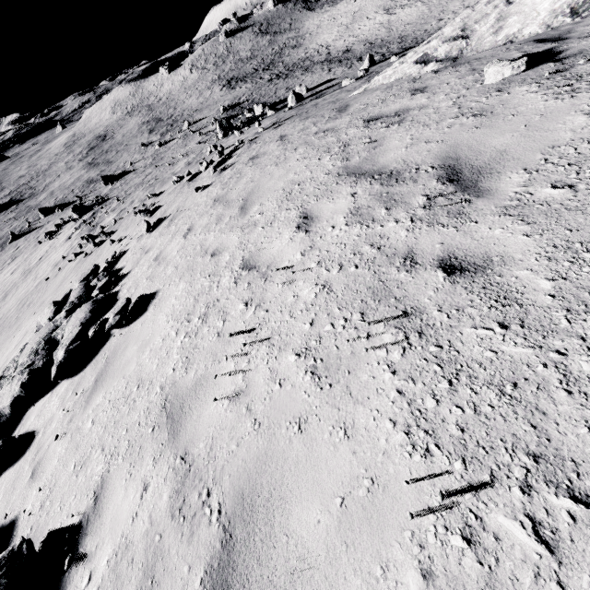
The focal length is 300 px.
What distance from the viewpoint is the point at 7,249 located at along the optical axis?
121ft

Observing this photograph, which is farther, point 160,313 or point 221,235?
point 221,235

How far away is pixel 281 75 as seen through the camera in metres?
53.0

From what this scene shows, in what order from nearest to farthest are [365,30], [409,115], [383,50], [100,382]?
[100,382]
[409,115]
[383,50]
[365,30]

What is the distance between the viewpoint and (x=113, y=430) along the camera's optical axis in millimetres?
3658

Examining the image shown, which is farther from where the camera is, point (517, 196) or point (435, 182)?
point (435, 182)

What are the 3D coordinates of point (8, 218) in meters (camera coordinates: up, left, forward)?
(13.85, 51.52, 53.09)

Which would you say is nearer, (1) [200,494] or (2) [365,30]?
(1) [200,494]

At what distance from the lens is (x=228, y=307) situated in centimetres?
397

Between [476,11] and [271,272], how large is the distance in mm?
8408

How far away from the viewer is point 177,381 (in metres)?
3.55

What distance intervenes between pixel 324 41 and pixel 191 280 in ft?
248

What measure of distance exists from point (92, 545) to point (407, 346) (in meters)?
3.29

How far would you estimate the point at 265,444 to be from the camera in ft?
7.54

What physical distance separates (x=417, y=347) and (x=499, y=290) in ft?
2.36

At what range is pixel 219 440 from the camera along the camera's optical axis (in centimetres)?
259

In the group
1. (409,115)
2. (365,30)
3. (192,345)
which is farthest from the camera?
(365,30)

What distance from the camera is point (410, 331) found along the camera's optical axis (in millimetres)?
2277

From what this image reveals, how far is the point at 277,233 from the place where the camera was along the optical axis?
4.52 m

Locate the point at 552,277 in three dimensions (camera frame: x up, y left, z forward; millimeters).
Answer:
(117, -1762, 2018)

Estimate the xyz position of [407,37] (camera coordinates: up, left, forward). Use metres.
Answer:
(34.09, -14.82, 39.03)

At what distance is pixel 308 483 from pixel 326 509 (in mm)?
195

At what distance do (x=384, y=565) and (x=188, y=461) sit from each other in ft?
6.00
